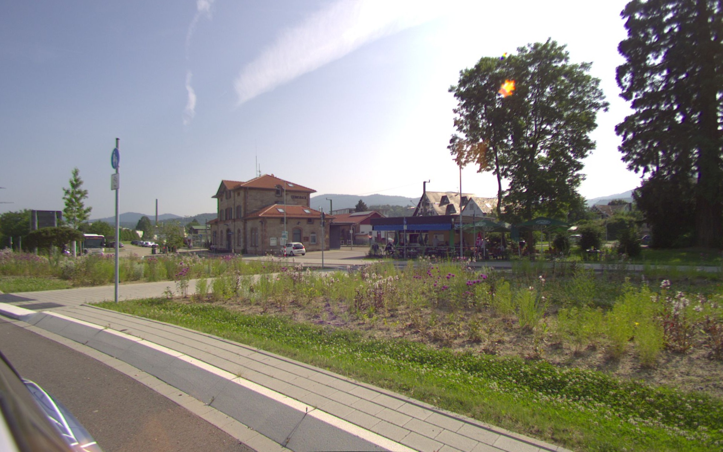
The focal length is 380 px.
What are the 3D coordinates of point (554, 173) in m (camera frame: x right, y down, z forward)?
(13.66, -3.42, 25.89)

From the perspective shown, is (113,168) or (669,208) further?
(669,208)

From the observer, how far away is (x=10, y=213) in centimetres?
5768

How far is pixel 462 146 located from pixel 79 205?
100 feet

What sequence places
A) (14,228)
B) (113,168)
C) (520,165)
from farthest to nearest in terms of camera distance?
(14,228) → (520,165) → (113,168)

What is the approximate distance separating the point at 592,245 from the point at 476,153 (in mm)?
12442

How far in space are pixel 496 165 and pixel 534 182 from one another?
5.79 m

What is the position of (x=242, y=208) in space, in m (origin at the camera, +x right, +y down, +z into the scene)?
(-15.02, -2.07, 49.70)

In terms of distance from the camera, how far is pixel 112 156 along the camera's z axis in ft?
24.5

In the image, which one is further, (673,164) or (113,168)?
(673,164)

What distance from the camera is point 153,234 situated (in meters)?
24.5

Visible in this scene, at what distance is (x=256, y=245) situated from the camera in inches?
1830

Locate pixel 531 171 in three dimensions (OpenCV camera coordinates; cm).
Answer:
(1264, -375, 2702)

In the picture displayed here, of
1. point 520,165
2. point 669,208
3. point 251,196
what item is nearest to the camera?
point 520,165

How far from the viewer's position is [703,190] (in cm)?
2598

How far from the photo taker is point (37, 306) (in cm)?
738

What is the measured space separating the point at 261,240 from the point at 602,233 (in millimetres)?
34385

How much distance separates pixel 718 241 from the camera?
27.0 metres

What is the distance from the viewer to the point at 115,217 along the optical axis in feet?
24.3

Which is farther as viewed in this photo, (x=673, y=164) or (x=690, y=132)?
(x=673, y=164)

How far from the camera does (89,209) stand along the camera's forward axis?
92.5 feet

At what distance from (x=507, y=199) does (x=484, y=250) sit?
417 cm

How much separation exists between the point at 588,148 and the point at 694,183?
23.5ft
